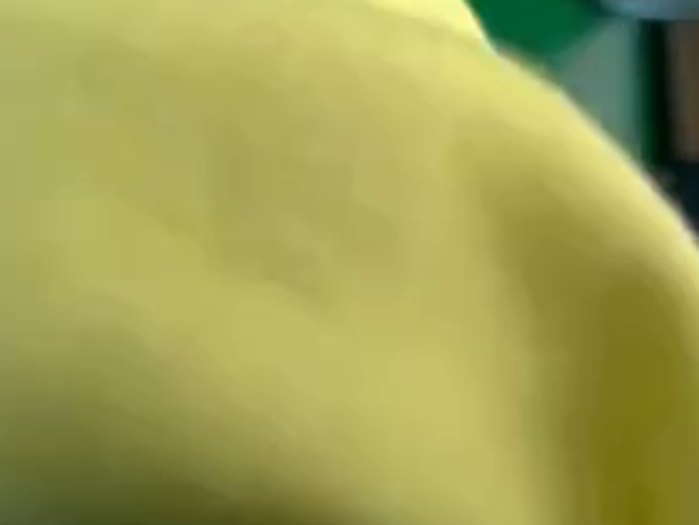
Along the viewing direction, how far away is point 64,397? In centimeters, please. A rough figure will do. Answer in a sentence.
I'd estimate 6 cm.
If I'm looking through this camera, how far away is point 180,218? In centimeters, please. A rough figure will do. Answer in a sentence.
The camera is 7 cm from point 180,218.
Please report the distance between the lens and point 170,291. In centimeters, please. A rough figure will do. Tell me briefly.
Depth: 6 cm.
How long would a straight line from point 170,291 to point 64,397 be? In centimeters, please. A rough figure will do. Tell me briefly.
Around 1 cm.
